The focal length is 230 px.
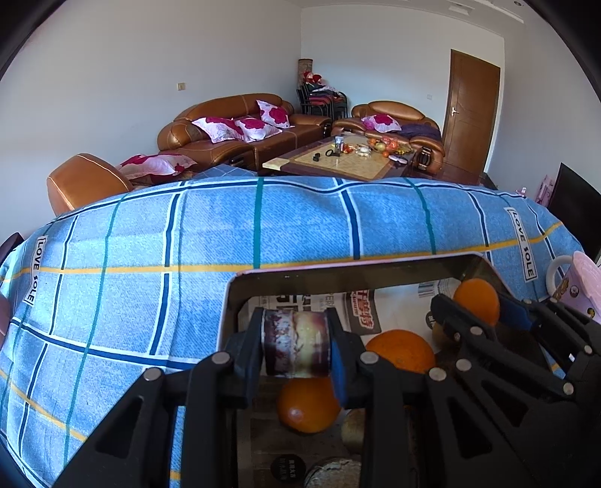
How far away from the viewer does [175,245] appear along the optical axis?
178mm

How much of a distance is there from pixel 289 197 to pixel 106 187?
0.927 metres

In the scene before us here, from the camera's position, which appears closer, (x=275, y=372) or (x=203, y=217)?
(x=275, y=372)

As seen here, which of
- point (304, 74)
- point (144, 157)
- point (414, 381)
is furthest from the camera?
point (304, 74)

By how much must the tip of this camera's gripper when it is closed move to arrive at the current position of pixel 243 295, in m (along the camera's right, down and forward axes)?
(-0.032, -0.009, 0.016)

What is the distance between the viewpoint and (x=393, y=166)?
4.473ft

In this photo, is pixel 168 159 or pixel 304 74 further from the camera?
pixel 304 74

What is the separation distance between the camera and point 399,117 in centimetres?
271.0

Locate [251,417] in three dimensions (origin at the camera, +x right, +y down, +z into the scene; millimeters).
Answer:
(-25, 95, 110)

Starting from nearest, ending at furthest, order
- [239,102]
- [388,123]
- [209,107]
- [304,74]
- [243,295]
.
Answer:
[243,295] → [209,107] → [239,102] → [388,123] → [304,74]

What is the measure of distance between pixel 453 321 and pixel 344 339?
68 mm

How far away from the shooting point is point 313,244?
0.589 feet

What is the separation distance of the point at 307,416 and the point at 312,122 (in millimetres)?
3280

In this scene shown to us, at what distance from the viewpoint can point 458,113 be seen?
8.154ft

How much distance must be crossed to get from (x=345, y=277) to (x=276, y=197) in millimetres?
90

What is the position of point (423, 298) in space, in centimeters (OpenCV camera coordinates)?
(10.7, 3.4, 16.6)

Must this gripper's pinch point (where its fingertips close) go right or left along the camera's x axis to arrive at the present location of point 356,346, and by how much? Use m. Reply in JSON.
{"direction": "right", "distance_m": 0.025}

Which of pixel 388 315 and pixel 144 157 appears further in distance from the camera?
pixel 144 157

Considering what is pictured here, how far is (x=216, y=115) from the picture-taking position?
202.8cm

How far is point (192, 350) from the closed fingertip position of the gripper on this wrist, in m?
0.080

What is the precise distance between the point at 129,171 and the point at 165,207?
3.620 feet

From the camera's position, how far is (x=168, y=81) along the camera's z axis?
62.67 inches

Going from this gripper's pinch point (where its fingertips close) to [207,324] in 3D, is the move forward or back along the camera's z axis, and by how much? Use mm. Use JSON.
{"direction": "forward", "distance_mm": 28}

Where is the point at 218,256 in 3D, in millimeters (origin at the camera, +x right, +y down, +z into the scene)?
(-60, 0, 176)

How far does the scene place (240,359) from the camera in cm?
7.6

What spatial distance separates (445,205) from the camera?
7.68 inches

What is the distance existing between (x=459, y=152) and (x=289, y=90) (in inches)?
122.47
